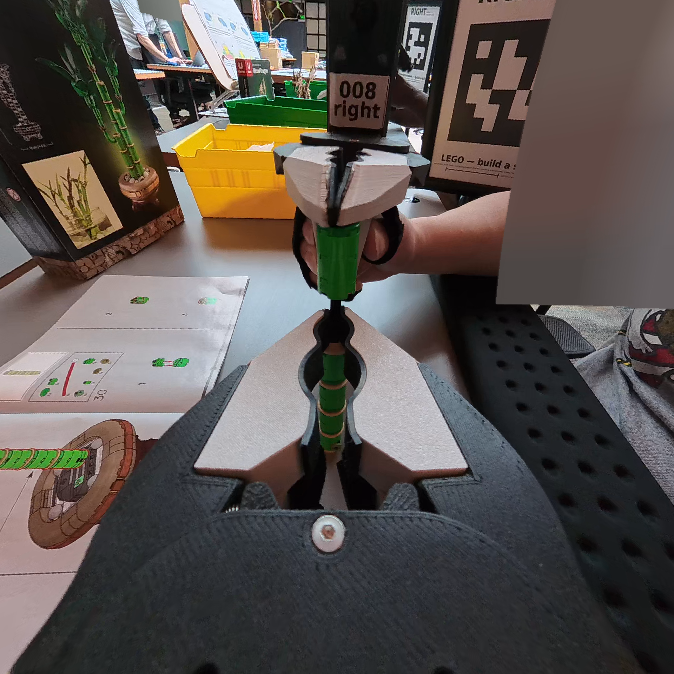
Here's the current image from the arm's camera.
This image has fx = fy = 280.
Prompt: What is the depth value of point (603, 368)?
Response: About 28.0 centimeters

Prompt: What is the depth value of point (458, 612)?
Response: About 4.1 centimeters

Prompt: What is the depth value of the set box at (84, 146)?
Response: About 30.3 centimeters

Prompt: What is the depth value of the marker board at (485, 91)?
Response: About 47.3 centimeters

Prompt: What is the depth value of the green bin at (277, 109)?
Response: About 62.6 centimeters

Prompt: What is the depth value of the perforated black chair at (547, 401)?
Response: About 22.0 centimeters

